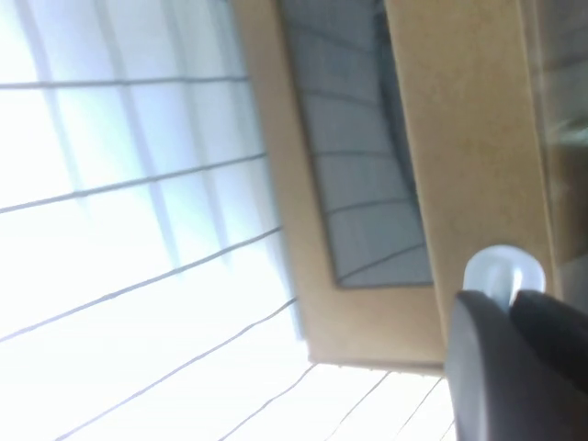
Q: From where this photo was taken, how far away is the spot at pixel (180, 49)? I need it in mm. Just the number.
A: 299
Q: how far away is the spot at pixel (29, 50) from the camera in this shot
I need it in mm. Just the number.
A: 235
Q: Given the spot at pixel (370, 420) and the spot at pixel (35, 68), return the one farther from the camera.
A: spot at pixel (370, 420)
